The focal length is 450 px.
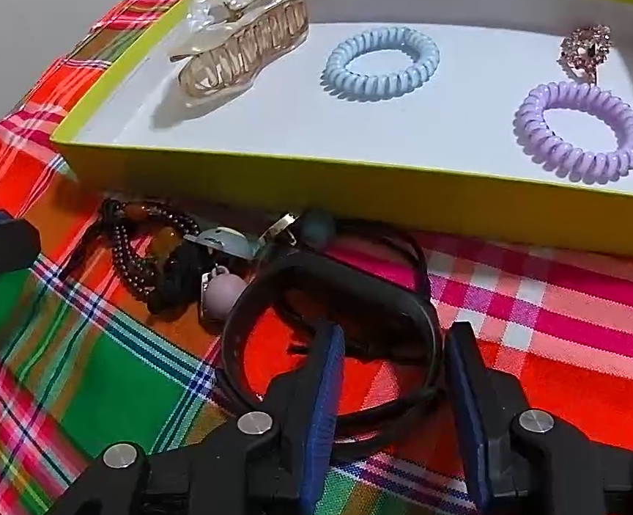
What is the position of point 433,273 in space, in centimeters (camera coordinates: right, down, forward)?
(3.8, 0.5, 14.3)

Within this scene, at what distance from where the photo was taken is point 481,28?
0.21 meters

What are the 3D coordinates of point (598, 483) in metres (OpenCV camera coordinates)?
(0.044, 0.039, 0.056)

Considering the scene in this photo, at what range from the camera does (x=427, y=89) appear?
18.8cm

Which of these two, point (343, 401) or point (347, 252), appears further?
point (347, 252)

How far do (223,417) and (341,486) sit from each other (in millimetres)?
41

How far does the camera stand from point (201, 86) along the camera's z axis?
0.21 meters

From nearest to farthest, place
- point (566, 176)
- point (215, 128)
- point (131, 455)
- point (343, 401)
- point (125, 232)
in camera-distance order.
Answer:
point (131, 455), point (343, 401), point (566, 176), point (125, 232), point (215, 128)

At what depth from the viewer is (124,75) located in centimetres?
22.2

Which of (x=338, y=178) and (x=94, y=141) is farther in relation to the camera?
(x=94, y=141)

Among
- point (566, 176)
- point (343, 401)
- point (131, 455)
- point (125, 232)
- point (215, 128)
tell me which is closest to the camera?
point (131, 455)

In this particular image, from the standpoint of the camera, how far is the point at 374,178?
5.19 inches

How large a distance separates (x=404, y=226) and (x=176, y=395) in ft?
0.31

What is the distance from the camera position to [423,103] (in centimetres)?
18.4

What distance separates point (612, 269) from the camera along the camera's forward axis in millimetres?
124

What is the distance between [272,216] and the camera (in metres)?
0.17

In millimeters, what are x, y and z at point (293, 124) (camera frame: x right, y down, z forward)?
(-11, -59, 195)

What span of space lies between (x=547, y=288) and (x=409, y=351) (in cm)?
4.8

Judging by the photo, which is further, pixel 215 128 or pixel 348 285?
pixel 215 128

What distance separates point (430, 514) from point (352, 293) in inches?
2.61

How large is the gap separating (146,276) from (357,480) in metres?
0.10

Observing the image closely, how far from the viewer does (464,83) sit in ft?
0.61

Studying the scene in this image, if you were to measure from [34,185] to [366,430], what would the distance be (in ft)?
0.75
